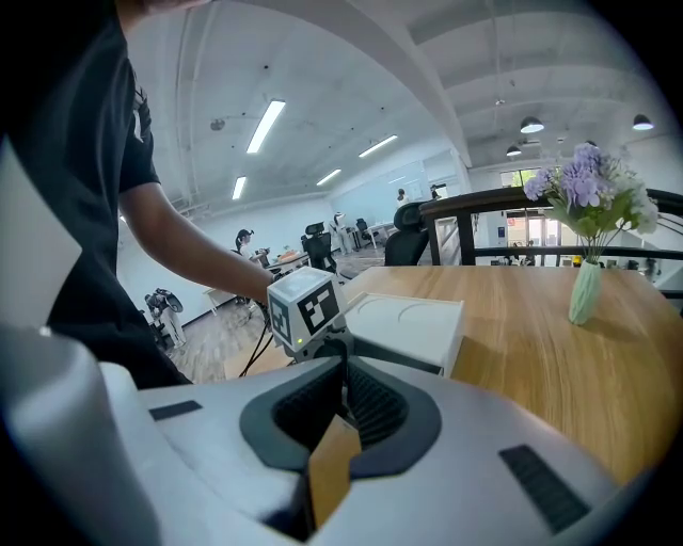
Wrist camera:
**Question:** Which one is closer to the lens, point x=280, y=242 or point x=349, y=265, in this image?
**Answer:** point x=349, y=265

**Question:** What's the distance from my viewpoint to point x=346, y=211? Give it in m.
**Answer:** 5.74

**Question:** How far does point x=219, y=213 lie from the point of view of this shot? Give it in m.
**Answer:** 3.84

**Question:** Determine whether point x=442, y=322 is located at a distance greater than 0.42 m from the camera. Yes or no?
**Answer:** no

**Question:** Tell me how far into the scene point x=397, y=267 sits, measured from the camera. Give it in m.
**Answer:** 0.77

